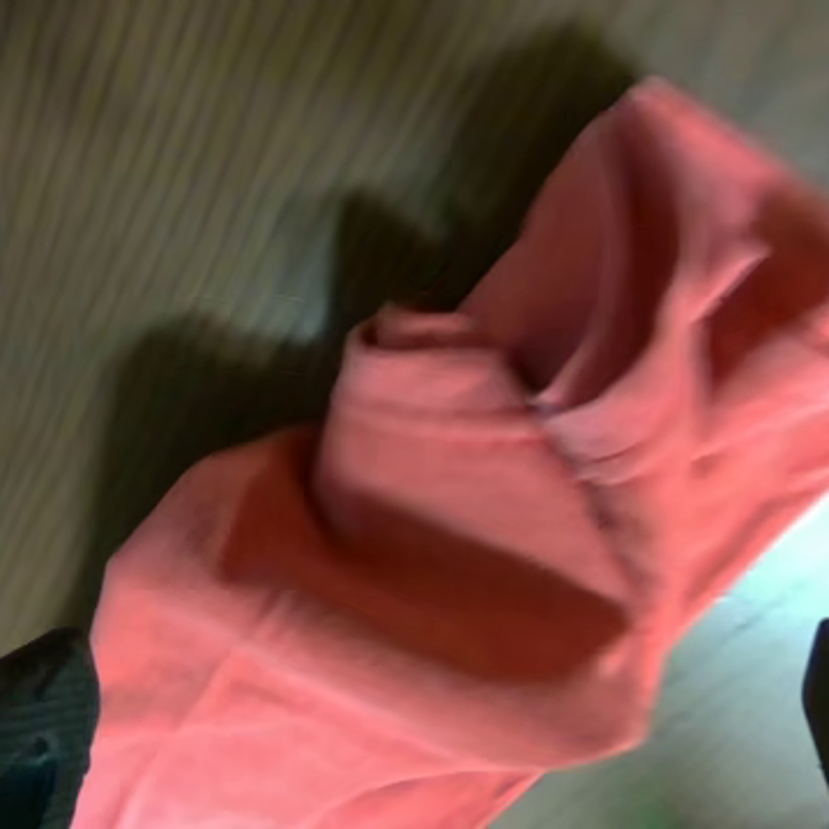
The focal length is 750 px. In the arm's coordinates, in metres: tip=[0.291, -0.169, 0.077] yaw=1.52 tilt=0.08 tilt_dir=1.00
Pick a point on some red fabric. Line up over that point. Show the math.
Red fabric: pixel (413, 583)
Spot straight below the gripper: (425, 455)
Error right in the image ≈ -0.003 m
Error up in the image ≈ -0.027 m
Image right, in the arm's axes = (cos(yaw), sin(yaw)) = (cos(1.52), sin(1.52)) = (0.051, 0.999)
Image up, in the arm's axes = (-sin(yaw), cos(yaw)) = (-0.999, 0.051)
Move = error right * image right + error up * image up = -0.003 * (0.051, 0.999) + (-0.027) * (-0.999, 0.051) = (0.027, -0.004) m
Target = tip + move = (0.291, -0.169) + (0.027, -0.004) = (0.318, -0.173) m
Distance to move = sqrt(0.027^2 + (-0.004)^2) = 0.027 m
Lined up before the move (within 0.02 m)? 0.027 >= 0.02, so no
